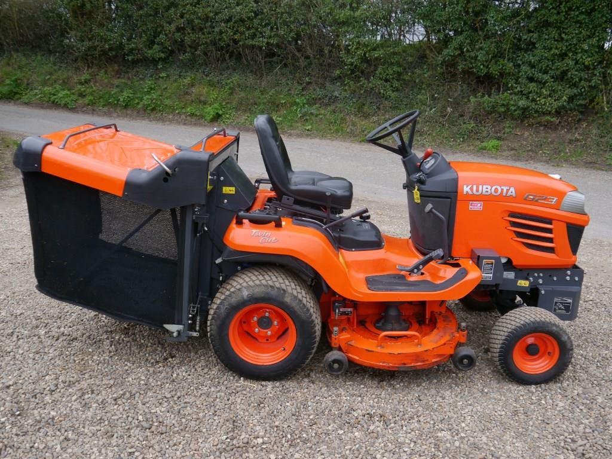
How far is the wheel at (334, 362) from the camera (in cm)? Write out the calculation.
Opposite edges: (335, 349), (335, 375)
Physical span ~ 12.8 cm
Span in pixels = 375 - 349 = 26 px
Focal length ~ 530 px
Distance = focal length * physical span / span in pixels = 530 * 12.8 / 26 = 260.9 cm
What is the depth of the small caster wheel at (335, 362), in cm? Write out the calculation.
Opposite edges: (335, 349), (335, 375)
Physical span ~ 12.8 cm
Span in pixels = 375 - 349 = 26 px
Distance = focal length * physical span / span in pixels = 530 * 12.8 / 26 = 260.9 cm
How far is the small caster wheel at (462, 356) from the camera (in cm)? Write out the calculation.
Opposite edges: (464, 345), (464, 370)
Physical span ~ 12.8 cm
Span in pixels = 370 - 345 = 25 px
Distance = focal length * physical span / span in pixels = 530 * 12.8 / 25 = 271.4 cm
